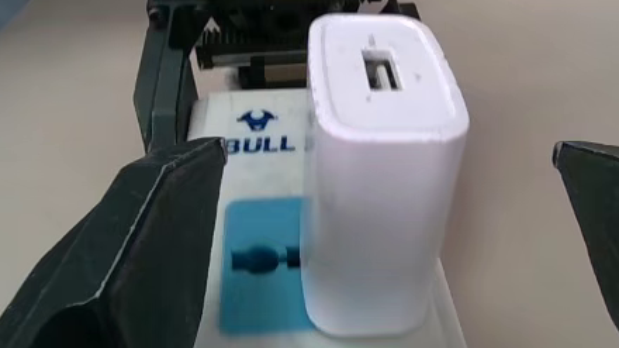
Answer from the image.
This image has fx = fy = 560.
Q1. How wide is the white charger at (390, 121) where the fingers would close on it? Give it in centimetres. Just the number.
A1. 2.1

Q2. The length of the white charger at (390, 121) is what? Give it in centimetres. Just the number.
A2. 5.8

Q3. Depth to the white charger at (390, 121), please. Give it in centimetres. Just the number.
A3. 7.8

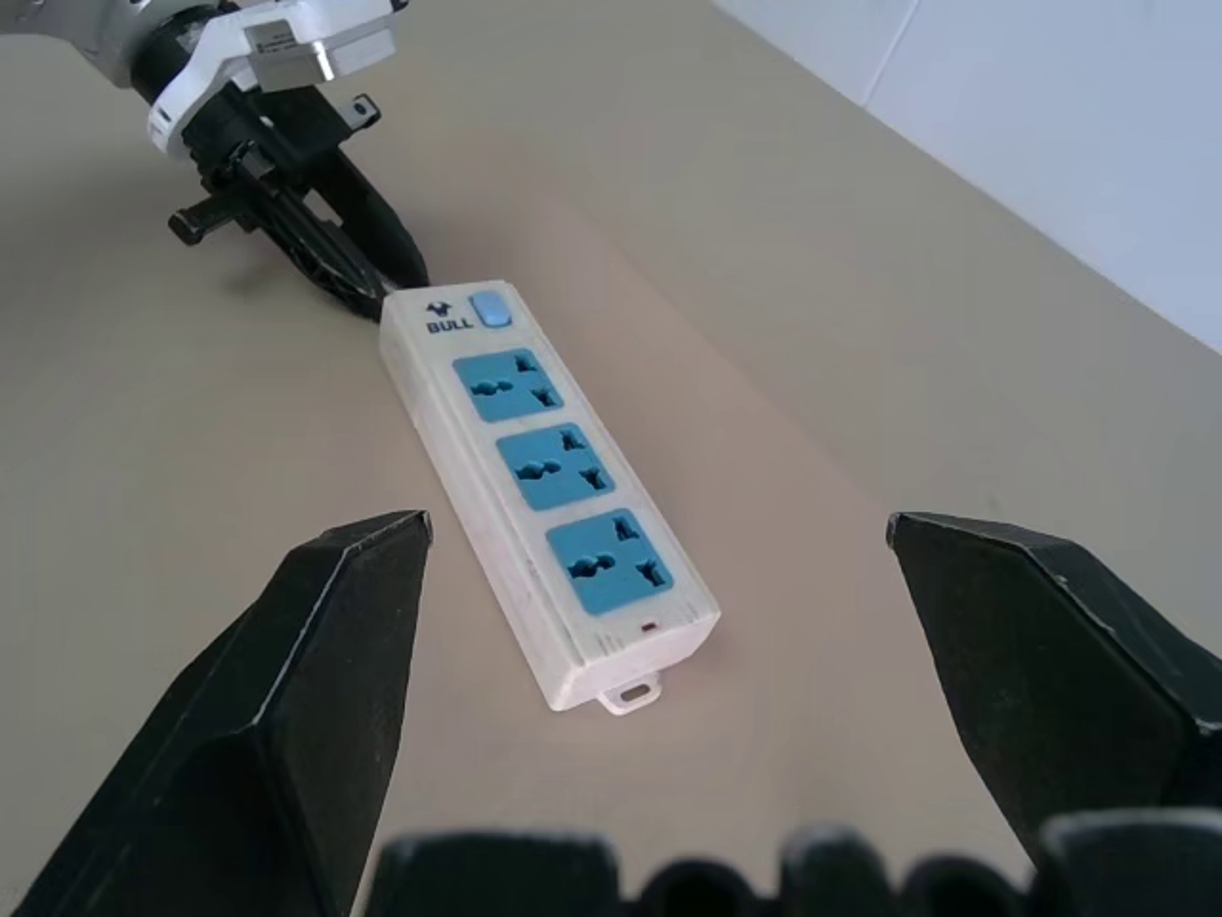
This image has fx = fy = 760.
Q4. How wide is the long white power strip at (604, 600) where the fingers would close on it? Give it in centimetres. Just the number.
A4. 6.3

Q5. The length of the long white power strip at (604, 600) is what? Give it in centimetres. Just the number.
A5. 18.1

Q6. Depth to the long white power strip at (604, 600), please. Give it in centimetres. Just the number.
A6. 24.1

